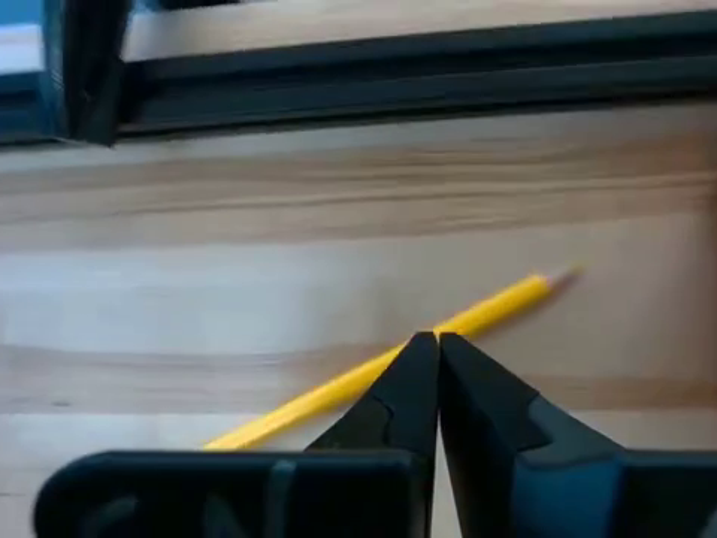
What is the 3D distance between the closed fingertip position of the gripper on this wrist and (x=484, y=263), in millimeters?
53

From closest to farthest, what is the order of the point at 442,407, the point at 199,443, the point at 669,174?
the point at 442,407
the point at 669,174
the point at 199,443

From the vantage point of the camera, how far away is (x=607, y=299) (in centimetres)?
14.5

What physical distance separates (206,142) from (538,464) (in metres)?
0.153

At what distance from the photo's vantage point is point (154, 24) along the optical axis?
6.90 inches

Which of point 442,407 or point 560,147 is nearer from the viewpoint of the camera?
point 442,407

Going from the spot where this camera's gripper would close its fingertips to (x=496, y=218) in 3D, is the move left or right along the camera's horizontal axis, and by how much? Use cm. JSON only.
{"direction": "right", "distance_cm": 2.5}

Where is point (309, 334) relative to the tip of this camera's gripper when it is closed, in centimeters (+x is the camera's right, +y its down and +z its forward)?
(-3.5, 0.1, 5.4)

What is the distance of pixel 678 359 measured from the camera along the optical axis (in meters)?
0.140

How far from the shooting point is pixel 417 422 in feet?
0.211

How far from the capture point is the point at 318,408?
0.525ft

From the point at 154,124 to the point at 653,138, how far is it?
0.156 metres

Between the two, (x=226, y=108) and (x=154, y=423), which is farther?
(x=154, y=423)

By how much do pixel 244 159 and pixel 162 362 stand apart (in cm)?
7.5

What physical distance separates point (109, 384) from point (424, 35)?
15.4 cm

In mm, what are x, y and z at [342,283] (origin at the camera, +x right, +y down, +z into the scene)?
(-5, 5, 160)

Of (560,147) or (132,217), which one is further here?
(132,217)

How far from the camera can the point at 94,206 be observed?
0.177 meters

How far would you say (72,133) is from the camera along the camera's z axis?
0.148 m

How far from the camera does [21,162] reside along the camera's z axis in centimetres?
18.3

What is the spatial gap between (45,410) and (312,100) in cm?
14.2

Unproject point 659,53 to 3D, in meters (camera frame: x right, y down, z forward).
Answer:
(0.084, -0.061, 0.128)

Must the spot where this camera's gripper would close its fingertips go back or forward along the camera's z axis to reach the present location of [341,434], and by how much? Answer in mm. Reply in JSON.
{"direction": "back", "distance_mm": 46}

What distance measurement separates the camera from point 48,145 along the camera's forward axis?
0.181m

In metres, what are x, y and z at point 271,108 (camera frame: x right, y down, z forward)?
(-0.026, -0.048, 0.147)

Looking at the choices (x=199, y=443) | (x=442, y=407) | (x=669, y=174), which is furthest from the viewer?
(x=199, y=443)

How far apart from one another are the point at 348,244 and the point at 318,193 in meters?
0.020
